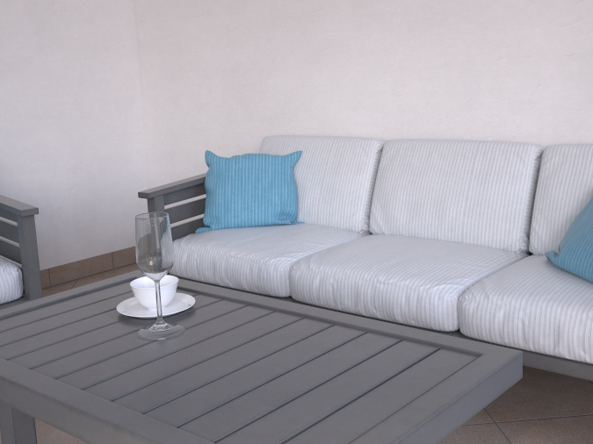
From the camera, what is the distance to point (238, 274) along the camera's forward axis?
9.59 feet

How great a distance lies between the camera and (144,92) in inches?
172

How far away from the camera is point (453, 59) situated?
3089 mm

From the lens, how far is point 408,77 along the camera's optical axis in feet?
10.6

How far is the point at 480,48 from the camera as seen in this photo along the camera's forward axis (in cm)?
301

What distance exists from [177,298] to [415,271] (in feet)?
2.69

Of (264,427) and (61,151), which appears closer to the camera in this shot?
(264,427)

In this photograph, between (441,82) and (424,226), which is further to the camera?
(441,82)

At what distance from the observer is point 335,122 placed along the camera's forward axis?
3.53m

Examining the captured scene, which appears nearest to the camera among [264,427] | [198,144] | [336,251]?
[264,427]

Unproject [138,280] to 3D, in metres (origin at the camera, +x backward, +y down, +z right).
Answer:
(-2.06, 0.15, -0.42)

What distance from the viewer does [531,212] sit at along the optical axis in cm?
277

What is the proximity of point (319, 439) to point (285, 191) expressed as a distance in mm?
2055

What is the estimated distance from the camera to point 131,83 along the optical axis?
4315 millimetres

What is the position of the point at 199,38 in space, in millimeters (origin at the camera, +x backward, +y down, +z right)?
(-3991, -952, -500)

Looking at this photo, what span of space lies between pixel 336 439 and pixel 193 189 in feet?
7.20

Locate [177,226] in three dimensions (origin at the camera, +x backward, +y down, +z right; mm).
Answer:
(-3333, 20, -507)

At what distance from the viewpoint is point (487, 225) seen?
9.15ft

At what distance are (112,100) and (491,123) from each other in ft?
7.06

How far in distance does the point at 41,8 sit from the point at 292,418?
3113 mm

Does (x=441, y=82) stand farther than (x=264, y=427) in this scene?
Yes

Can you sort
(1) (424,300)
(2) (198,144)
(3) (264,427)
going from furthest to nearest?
(2) (198,144), (1) (424,300), (3) (264,427)

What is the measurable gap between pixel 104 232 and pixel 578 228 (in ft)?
8.84
